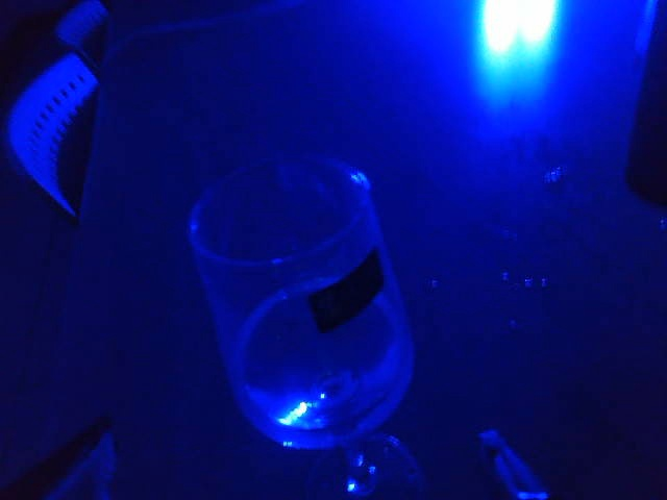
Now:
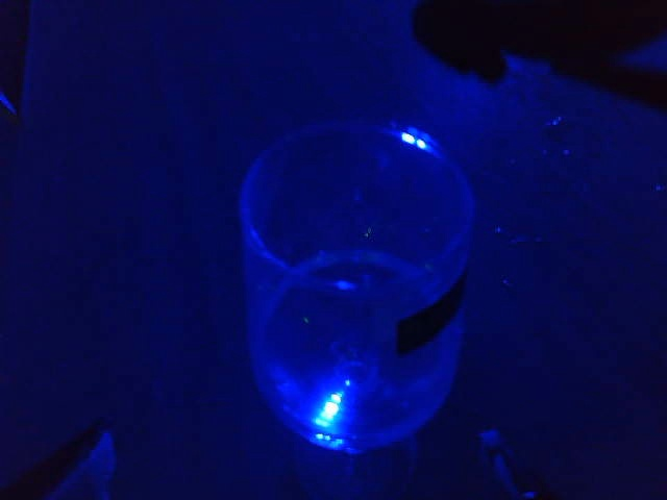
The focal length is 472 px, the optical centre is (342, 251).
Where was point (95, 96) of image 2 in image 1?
[144, 197]
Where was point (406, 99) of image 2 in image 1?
[413, 171]
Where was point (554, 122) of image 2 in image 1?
[555, 177]
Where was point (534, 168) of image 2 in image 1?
[537, 219]
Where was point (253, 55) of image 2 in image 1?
[278, 151]
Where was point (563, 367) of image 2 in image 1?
[576, 405]
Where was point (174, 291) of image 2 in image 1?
[202, 356]
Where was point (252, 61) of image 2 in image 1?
[277, 156]
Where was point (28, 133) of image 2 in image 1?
[87, 233]
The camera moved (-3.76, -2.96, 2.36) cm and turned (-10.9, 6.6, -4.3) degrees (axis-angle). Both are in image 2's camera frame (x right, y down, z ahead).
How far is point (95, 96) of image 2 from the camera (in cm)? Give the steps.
Match in image 1: (144, 197)
Lens distortion: small
With the camera's turn undone = (144, 197) rotated by (10.9, -6.6, 4.3) degrees = (74, 78)
Shift in x = 74 - 95 = -21 px
Pixels from centre = 74 - 342 = -268 px
Depth = (focal length * move right - pixels from centre * move ahead) / shift = (472 * (-3.76) - (-268) * 2.36) / (-21) = (-1774.72 - (-632.48)) / (-21) = -1142.24 / (-21) = 54.4 cm
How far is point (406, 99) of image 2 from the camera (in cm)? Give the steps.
Match in image 1: (413, 171)
Lens distortion: small
With the camera's turn undone = (413, 171) rotated by (10.9, -6.6, 4.3) degrees = (370, 80)
Shift in x = 370 - 406 = -36 px
Pixels from centre = 370 - 342 = 28 px
Depth = (focal length * move right - pixels from centre * move ahead) / shift = (472 * (-3.76) - 28 * 2.36) / (-36) = (-1774.72 - 66.08) / (-36) = -1840.8 / (-36) = 51.1 cm
